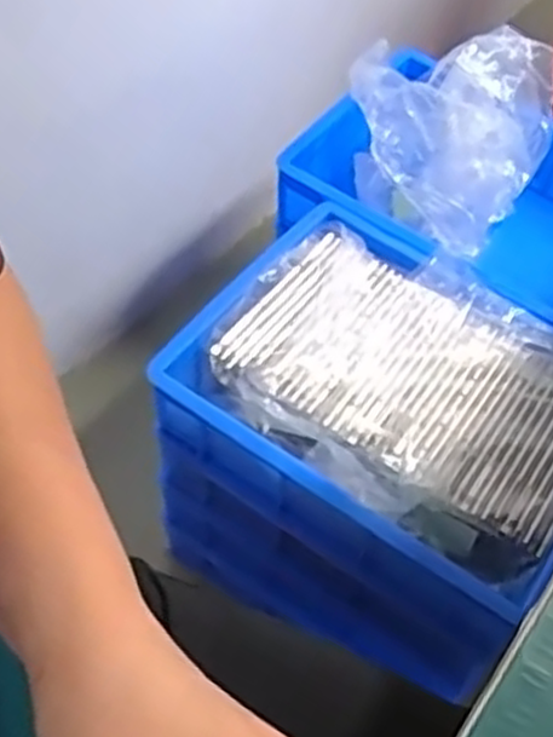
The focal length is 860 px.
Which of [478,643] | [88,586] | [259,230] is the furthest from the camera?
[259,230]

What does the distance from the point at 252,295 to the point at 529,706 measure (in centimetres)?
60.9

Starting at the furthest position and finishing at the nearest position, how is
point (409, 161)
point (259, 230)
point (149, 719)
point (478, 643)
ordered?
point (259, 230)
point (409, 161)
point (478, 643)
point (149, 719)

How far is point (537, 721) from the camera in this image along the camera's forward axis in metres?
0.336

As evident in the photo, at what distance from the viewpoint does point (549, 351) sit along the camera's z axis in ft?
2.775

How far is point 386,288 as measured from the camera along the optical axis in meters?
0.918

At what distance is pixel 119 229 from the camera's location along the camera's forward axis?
1.551m

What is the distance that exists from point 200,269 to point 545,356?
79.8 cm

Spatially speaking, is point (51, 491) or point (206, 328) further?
point (206, 328)

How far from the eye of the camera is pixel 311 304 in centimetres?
86.9

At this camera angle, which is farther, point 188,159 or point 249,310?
point 188,159

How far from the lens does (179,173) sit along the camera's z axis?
60.62 inches

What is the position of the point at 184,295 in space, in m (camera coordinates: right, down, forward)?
(-0.156, -0.127, 1.510)

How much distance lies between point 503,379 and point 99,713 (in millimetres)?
644

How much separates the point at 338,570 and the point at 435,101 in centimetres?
53.3

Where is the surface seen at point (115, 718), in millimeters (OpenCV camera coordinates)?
(-46, 102, 263)

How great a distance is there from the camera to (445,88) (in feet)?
3.309

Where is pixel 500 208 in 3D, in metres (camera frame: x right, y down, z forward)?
(0.279, -0.199, 1.045)

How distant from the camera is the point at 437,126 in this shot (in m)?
0.986

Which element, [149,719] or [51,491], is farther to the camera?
[51,491]

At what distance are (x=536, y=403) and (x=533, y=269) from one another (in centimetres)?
44.7

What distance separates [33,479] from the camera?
328 mm

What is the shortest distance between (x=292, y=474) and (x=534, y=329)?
30.0 cm
